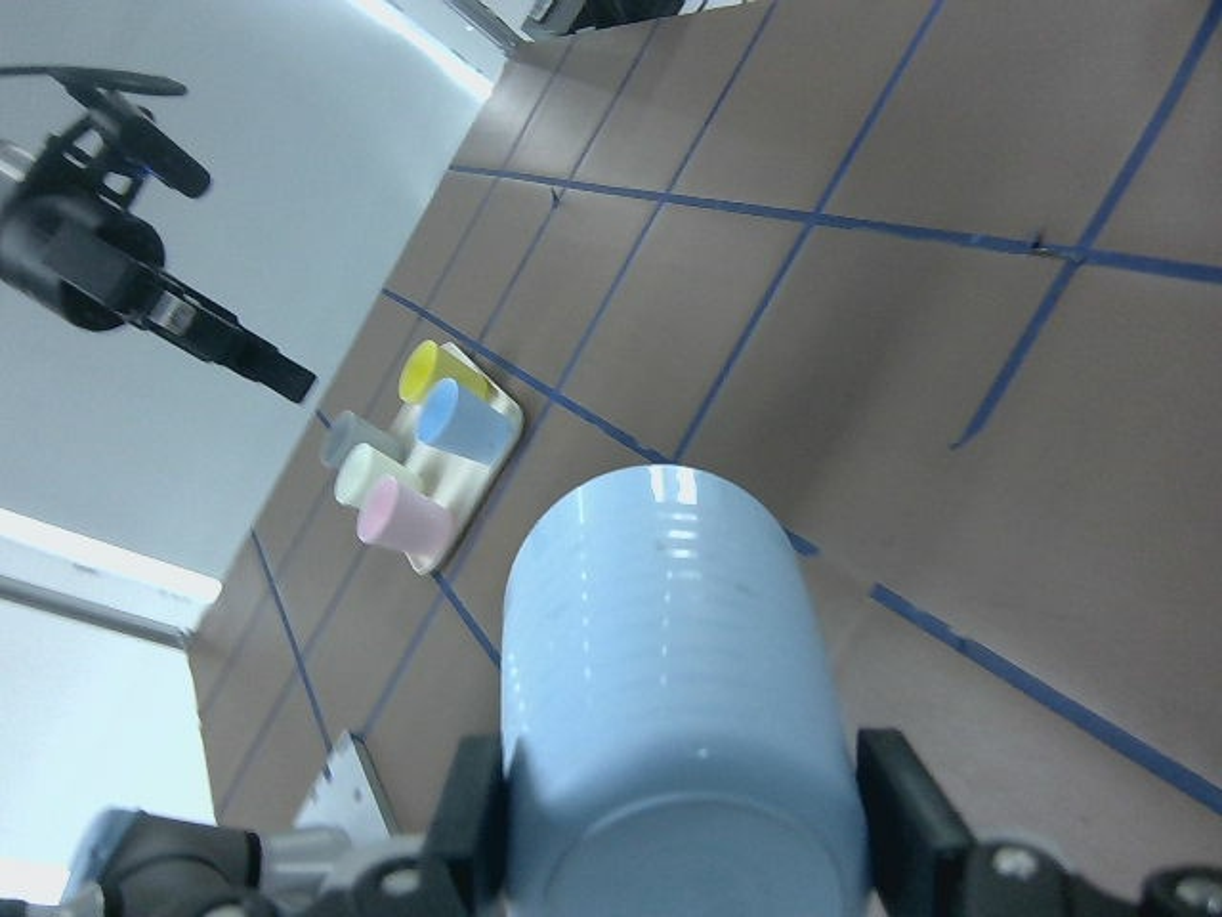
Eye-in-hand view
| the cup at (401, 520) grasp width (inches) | 2.5 |
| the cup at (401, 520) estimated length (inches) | 4.0 |
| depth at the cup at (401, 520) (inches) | 37.1 |
